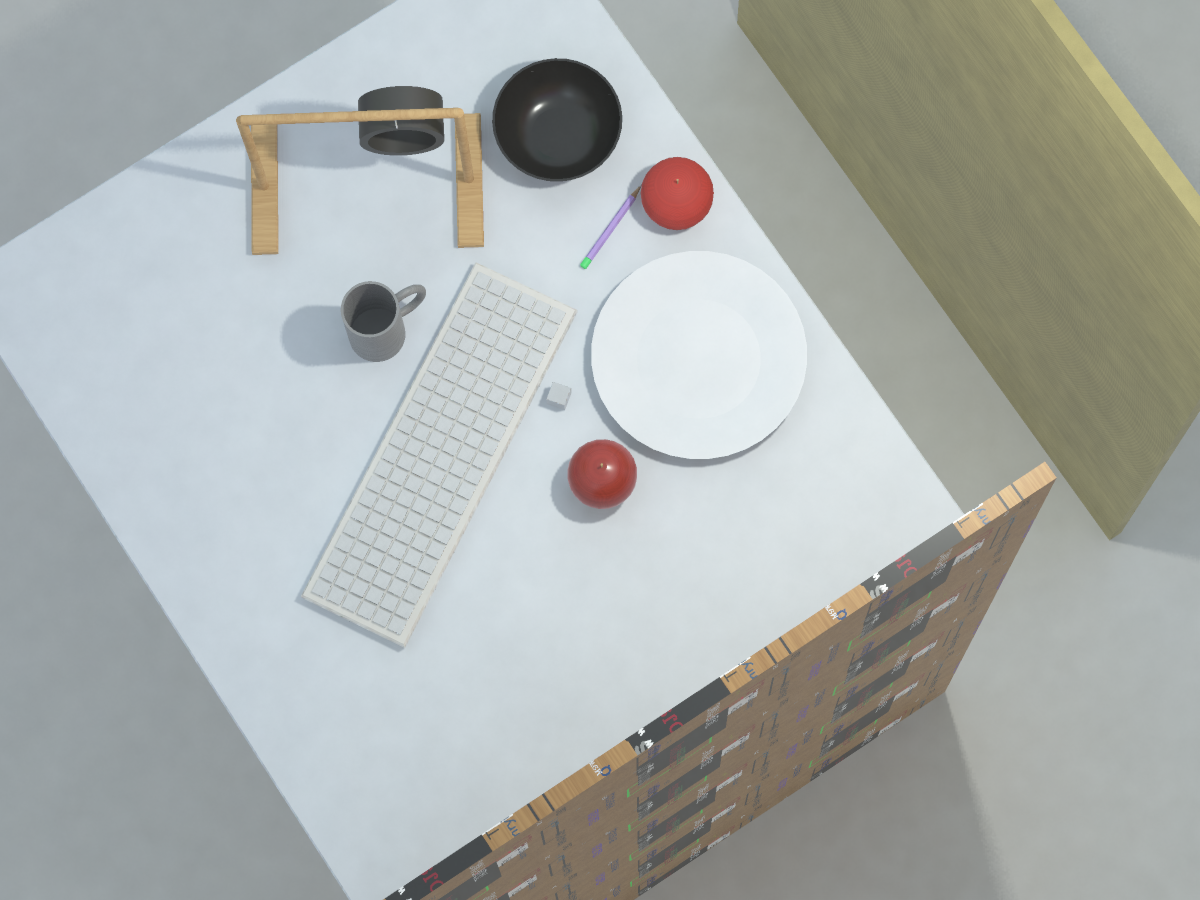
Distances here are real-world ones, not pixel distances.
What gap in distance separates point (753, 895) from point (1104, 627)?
1.995 feet

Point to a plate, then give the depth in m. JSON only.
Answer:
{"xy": [699, 354], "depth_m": 3.778}

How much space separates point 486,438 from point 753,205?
107.5 centimetres

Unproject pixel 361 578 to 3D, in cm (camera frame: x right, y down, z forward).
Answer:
(-26.7, 14.4, 371.0)

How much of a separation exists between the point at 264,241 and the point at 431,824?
0.699 meters

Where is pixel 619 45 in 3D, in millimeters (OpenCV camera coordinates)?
(23, -472, 3873)

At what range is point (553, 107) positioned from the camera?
3851mm

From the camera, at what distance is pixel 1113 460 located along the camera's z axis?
14.189ft

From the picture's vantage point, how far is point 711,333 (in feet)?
12.414

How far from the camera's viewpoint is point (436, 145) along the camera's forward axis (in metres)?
3.711

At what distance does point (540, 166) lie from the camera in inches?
150.64

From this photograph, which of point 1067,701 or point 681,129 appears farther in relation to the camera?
point 1067,701

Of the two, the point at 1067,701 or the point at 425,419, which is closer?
the point at 425,419

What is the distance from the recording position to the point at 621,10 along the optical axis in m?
4.779

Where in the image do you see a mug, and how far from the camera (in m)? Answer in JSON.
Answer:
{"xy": [377, 318], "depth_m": 3.793}

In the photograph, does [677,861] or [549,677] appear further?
[677,861]

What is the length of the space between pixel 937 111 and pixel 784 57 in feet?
1.849

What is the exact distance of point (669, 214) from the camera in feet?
12.327

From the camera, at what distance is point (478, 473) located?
3.734 m
